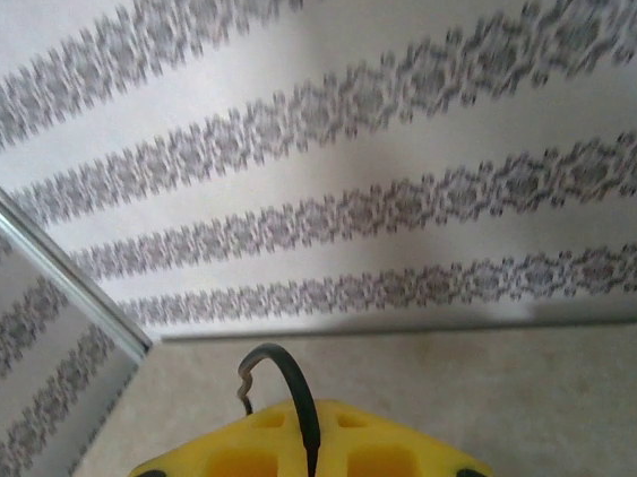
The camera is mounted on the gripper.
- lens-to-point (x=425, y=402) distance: 540 millimeters.
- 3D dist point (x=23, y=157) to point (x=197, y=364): 429 millimeters.
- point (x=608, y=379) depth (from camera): 476 millimeters.
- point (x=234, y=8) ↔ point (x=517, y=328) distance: 495 millimeters.
